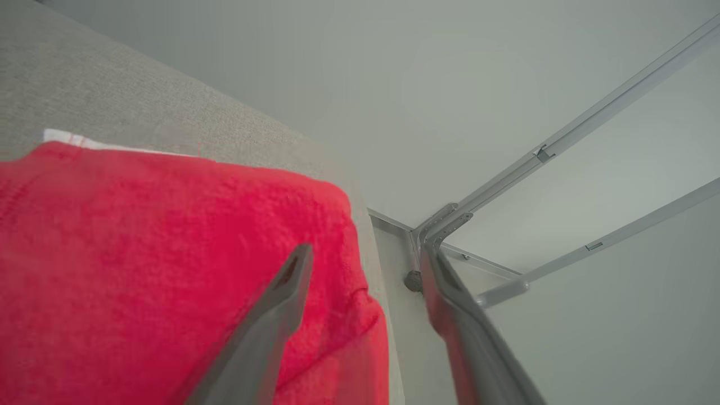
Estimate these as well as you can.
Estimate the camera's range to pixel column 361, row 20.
45.0cm

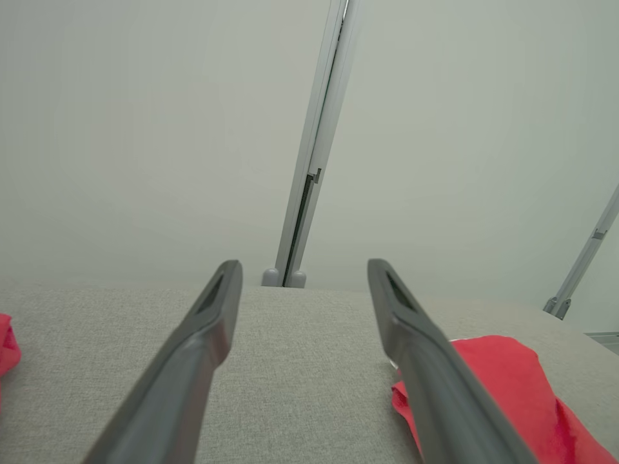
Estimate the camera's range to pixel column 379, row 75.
67.4cm

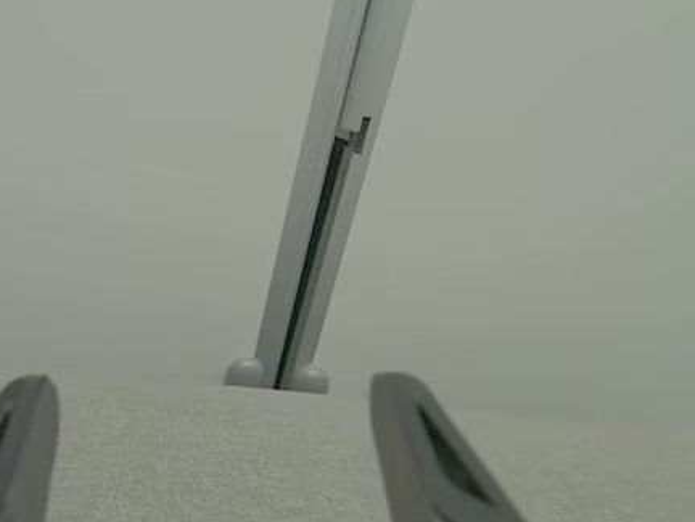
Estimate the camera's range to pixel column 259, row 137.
73.9cm

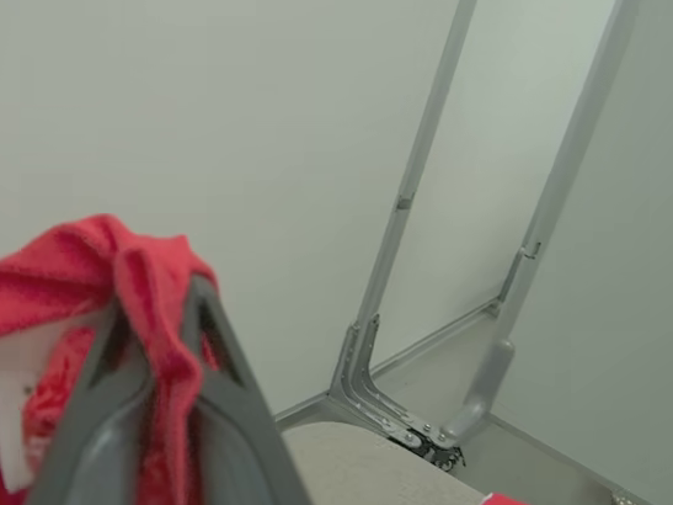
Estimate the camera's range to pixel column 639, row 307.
86.4cm

